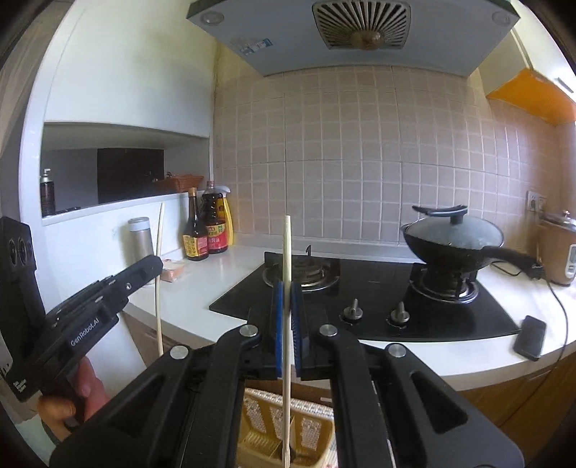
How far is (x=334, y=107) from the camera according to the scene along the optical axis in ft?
2.424

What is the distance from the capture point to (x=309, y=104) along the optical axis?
0.766 meters

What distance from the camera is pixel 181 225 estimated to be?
80.6 centimetres

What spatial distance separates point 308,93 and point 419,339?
0.888 metres

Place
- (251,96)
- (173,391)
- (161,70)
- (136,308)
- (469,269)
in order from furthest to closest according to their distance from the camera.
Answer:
(251,96) → (161,70) → (136,308) → (469,269) → (173,391)

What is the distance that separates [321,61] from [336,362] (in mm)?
958

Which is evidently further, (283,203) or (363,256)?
(283,203)

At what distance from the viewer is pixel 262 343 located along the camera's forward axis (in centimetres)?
7.7

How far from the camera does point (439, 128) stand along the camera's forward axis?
2.029 ft

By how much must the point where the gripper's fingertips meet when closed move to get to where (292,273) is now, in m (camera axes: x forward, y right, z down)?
(0.463, 0.014, 0.068)

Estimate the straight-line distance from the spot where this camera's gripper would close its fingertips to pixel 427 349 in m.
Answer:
0.342

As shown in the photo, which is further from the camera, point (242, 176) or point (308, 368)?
point (242, 176)

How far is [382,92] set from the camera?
0.660m

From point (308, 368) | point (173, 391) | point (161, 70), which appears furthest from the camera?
point (161, 70)

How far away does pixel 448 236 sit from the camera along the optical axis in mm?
408

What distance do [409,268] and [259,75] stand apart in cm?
98.2

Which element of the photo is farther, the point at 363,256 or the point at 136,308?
the point at 363,256

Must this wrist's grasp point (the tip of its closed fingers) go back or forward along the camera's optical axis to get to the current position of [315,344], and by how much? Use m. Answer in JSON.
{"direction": "back", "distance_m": 0.051}

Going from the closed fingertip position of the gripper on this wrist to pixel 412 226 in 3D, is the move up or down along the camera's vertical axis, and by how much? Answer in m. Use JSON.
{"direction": "up", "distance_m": 0.056}

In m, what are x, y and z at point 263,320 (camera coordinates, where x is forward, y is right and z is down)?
(0.089, -0.010, 0.036)

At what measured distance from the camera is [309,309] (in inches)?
3.82

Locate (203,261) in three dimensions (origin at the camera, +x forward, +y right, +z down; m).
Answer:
(0.777, -0.308, 0.101)

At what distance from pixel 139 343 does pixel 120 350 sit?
0.082 m

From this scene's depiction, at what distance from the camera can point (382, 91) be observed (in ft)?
2.163

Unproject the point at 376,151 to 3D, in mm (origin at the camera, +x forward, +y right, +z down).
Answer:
(730, 327, -304)

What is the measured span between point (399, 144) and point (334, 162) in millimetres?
260

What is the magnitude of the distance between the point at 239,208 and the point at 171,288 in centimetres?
50.8
